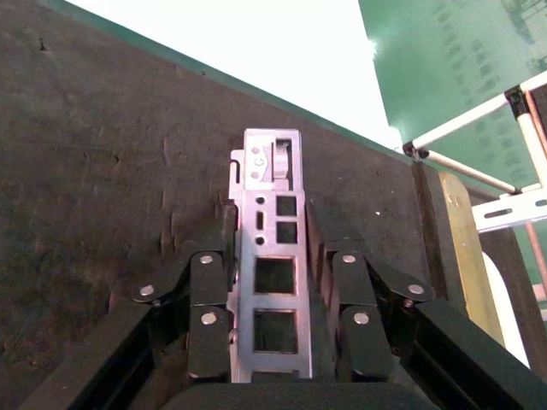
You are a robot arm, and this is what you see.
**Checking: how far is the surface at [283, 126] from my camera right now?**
approximately 22.4 cm

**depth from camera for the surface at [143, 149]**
approximately 16.4 cm

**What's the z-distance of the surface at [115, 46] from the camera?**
approximately 16.9 cm

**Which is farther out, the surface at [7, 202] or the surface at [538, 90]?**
the surface at [538, 90]

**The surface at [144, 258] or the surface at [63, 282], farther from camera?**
the surface at [144, 258]

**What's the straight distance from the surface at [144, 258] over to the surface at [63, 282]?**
approximately 3.2 cm

